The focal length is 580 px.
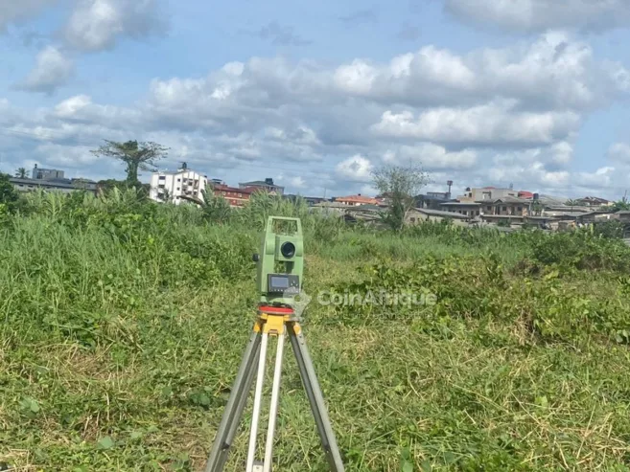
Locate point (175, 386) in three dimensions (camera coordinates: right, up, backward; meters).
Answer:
(-0.90, -0.97, -3.73)

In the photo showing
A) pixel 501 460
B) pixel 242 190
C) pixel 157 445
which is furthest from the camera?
pixel 242 190

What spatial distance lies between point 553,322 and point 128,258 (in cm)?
424

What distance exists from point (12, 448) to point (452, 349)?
9.38ft

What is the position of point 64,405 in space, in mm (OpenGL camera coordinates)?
(-1441, -977, -3328)

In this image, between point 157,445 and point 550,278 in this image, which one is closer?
point 157,445

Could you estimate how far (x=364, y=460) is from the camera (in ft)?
9.16

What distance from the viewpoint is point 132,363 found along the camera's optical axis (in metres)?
4.10

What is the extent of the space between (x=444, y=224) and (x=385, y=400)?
1457 cm

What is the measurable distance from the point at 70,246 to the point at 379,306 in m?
3.20

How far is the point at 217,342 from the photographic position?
464 centimetres

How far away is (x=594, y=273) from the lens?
9578 millimetres

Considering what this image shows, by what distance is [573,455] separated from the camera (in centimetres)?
280

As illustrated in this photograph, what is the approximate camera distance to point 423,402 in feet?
11.1

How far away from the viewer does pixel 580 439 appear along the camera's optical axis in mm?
2893

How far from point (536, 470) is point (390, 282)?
3309 millimetres

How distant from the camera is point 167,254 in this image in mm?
6715

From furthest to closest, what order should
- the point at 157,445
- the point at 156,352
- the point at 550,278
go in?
the point at 550,278, the point at 156,352, the point at 157,445

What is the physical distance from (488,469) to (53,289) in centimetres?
382

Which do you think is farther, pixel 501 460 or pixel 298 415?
pixel 298 415

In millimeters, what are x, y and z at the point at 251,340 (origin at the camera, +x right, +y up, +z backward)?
(-260, -429, -2371)

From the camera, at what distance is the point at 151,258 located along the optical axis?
21.2 ft

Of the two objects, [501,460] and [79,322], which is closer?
[501,460]
